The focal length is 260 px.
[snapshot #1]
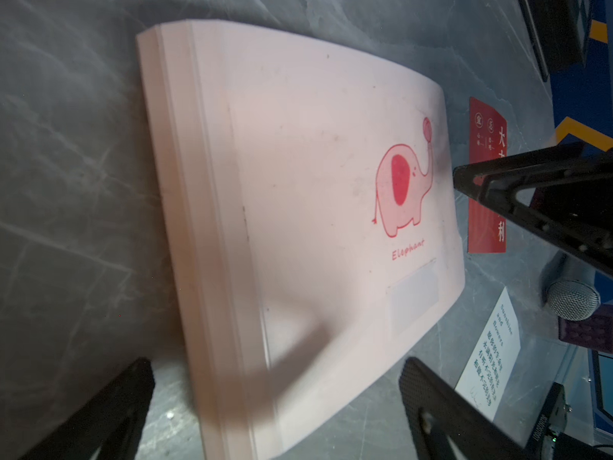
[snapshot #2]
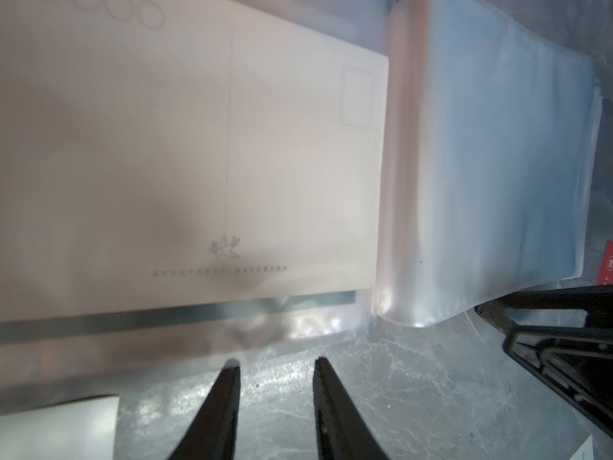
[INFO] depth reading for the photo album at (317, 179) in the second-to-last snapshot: 4 in
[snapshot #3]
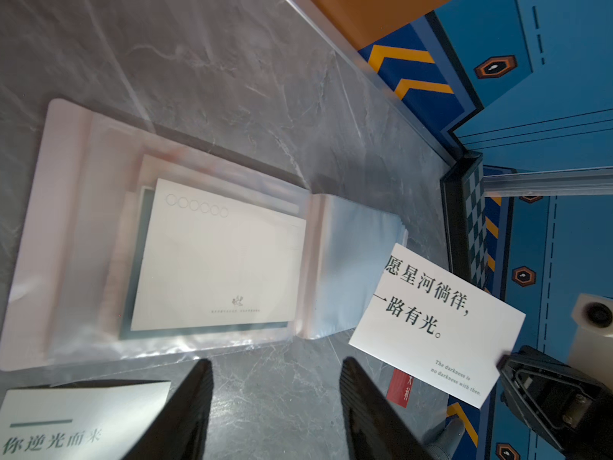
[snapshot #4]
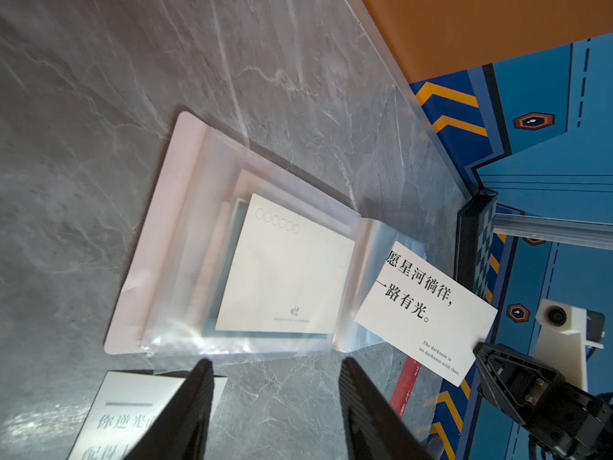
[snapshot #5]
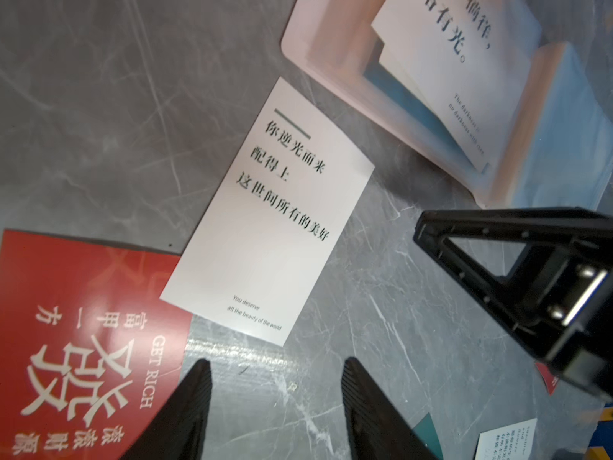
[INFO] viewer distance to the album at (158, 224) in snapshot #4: 6 in
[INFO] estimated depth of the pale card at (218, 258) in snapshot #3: 8 in
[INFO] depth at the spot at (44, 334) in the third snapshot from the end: 5 in
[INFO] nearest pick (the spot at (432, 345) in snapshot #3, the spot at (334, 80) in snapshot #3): The spot at (432, 345) in snapshot #3
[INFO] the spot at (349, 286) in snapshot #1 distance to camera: 5 in
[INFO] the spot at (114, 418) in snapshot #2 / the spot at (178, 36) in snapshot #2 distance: 5 in
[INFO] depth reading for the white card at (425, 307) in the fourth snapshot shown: 12 in
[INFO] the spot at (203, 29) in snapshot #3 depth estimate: 8 in
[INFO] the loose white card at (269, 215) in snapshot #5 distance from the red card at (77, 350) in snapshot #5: 5 in
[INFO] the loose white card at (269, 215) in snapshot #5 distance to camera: 6 in
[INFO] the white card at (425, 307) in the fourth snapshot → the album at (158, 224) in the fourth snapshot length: 11 in
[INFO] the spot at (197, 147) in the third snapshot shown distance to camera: 8 in
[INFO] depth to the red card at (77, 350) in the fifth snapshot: 5 in
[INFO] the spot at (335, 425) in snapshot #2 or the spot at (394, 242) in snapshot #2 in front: The spot at (335, 425) in snapshot #2
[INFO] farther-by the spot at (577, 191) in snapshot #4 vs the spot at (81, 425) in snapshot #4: 17 in
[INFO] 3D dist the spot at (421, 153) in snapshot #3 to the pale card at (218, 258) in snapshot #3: 17 in
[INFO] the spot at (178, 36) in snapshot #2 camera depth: 3 in
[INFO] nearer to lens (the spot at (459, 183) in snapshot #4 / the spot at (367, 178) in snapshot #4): The spot at (367, 178) in snapshot #4
